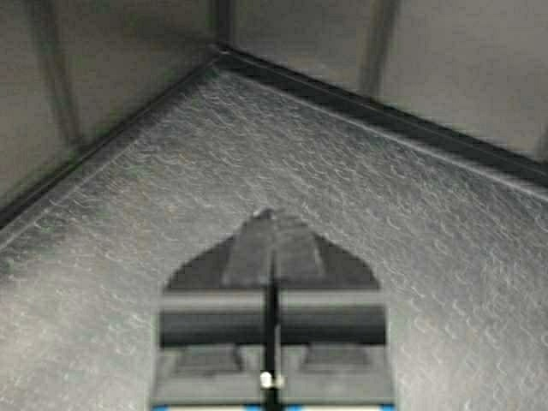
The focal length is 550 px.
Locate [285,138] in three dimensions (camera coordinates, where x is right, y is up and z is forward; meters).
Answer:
(-0.033, 0.144, 1.466)

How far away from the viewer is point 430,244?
1235mm

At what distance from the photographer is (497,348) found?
3.492ft

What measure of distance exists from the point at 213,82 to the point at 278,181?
45.1cm

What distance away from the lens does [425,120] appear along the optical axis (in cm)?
145.0

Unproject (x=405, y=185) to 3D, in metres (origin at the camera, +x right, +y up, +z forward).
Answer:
(0.266, 0.017, 1.362)

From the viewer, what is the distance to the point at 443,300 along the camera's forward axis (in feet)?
3.721

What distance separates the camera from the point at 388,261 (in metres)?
1.198

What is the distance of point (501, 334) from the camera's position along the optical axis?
1.085m

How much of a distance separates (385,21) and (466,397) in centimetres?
86.4

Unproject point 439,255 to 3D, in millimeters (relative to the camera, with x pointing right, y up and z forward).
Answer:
(313, -141, 1216)

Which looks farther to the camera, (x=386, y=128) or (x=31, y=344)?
(x=386, y=128)

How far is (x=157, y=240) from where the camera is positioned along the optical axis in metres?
1.213

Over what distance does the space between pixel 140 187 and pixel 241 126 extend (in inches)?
12.93

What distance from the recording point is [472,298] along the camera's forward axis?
1.141m

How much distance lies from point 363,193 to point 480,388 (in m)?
0.520

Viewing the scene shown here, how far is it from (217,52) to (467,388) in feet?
3.813

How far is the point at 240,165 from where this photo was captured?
1.386m

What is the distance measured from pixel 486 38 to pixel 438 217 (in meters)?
0.419
